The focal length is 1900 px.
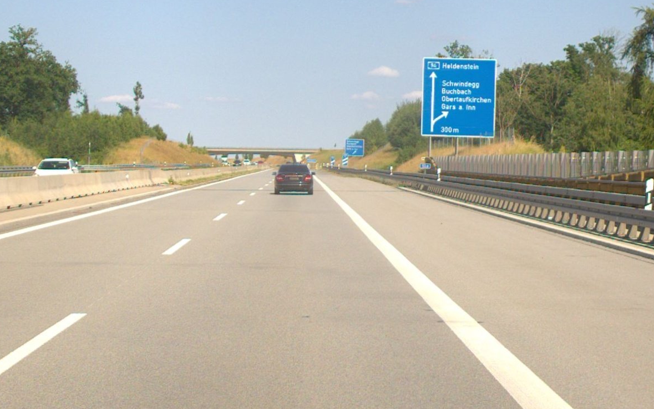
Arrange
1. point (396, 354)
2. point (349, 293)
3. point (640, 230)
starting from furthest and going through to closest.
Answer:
1. point (640, 230)
2. point (349, 293)
3. point (396, 354)

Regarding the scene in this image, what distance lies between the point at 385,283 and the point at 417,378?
393 inches

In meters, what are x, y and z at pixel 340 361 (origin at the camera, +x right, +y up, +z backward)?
(0.10, -1.17, -14.24)

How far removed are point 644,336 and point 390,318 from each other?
2.76m

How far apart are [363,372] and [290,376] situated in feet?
1.81

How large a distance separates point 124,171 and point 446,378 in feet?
211

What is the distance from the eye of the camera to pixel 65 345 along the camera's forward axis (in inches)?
593

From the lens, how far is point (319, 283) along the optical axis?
23.2 meters

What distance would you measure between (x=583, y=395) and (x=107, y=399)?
9.96 feet

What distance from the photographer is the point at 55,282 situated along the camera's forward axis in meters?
22.7

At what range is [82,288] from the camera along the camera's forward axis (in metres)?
21.5

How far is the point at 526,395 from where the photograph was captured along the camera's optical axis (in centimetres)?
1216

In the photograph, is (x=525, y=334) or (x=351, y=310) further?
(x=351, y=310)

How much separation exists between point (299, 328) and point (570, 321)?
8.80 ft

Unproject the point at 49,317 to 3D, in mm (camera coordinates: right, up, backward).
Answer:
(-2596, -1046, -17799)

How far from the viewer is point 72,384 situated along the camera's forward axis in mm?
12652

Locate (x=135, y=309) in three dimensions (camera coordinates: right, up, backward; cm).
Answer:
(-190, -103, -1880)

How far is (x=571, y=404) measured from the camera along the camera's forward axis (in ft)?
38.9

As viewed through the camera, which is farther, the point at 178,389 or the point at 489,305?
the point at 489,305

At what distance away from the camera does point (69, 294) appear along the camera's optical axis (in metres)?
20.5

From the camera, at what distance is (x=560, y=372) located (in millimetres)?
13604

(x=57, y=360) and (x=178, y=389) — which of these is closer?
(x=178, y=389)

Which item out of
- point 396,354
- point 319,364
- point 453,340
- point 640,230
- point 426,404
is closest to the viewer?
point 426,404
